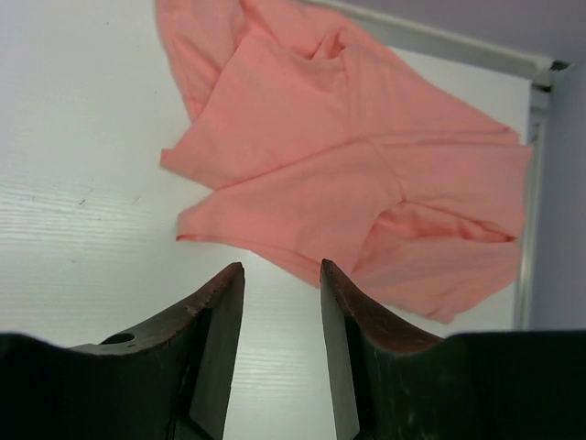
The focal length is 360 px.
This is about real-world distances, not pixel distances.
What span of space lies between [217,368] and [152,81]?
0.970 ft

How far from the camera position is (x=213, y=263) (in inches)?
12.97

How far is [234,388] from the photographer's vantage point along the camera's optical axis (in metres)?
0.333

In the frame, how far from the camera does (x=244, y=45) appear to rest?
0.337 m

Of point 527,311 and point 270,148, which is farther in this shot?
point 527,311

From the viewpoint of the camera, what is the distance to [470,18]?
0.371 metres

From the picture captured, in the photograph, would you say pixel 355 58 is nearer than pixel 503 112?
Yes

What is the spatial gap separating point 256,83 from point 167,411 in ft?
1.054

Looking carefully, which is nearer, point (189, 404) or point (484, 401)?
point (484, 401)

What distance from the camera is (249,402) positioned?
33.6 centimetres

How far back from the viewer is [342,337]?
8.1 cm

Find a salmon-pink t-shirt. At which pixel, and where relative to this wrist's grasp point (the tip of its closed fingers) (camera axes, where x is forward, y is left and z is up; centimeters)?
[357, 174], offset (20.5, -6.7, 6.6)

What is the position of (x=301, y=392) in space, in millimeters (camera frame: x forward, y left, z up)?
(349, -7, -164)

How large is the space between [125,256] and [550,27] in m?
0.474

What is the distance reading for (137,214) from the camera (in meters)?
0.314

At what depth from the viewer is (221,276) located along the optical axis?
4.98 inches

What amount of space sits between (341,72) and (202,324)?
1.084 ft

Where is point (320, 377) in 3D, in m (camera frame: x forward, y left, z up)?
(0.354, -0.025, -0.151)
